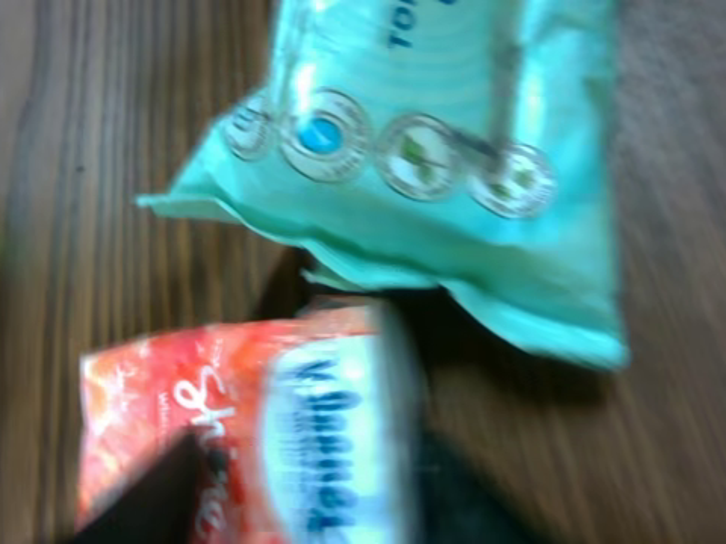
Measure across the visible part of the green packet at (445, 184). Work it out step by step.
Actual span ≈ 7.6 cm
Edges: (174, 184), (607, 184)
Span in pixels = 607 - 174 = 433 px
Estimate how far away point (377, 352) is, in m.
0.09
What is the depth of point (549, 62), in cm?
8.3
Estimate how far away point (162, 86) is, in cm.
15.6
